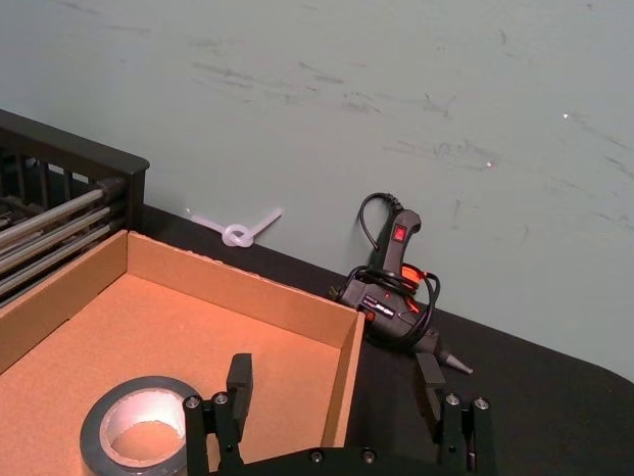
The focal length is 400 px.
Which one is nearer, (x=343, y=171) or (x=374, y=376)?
(x=374, y=376)

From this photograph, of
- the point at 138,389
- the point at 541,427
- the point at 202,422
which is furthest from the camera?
the point at 541,427

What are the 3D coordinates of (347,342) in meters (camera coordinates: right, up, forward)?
(0.022, -0.076, 0.290)

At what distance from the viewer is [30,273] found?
0.797 feet

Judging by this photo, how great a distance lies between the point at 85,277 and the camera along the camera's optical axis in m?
0.280

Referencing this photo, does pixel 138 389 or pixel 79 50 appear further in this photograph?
pixel 79 50

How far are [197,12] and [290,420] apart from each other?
0.326 m

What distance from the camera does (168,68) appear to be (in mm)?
364

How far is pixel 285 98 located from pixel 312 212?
105mm

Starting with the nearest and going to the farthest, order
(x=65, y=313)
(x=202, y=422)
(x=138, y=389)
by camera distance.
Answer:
1. (x=202, y=422)
2. (x=138, y=389)
3. (x=65, y=313)

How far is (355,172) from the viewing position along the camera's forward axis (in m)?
0.353

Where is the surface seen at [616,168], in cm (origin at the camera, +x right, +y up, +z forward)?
(22.5, 5.3, 29.9)

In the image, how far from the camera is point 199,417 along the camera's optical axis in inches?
5.78

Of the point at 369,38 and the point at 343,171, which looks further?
the point at 343,171

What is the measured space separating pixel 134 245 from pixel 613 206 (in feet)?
1.238

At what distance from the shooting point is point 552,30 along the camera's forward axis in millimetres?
276

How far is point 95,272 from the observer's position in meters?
0.290

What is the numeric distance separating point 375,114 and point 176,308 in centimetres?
22.1

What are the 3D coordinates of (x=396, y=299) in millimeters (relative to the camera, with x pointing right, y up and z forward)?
(65, -50, 326)

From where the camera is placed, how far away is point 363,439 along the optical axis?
0.252 meters

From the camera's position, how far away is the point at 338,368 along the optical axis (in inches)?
11.50

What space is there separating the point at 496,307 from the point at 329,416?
20.6cm

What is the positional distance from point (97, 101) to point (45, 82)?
0.204 ft
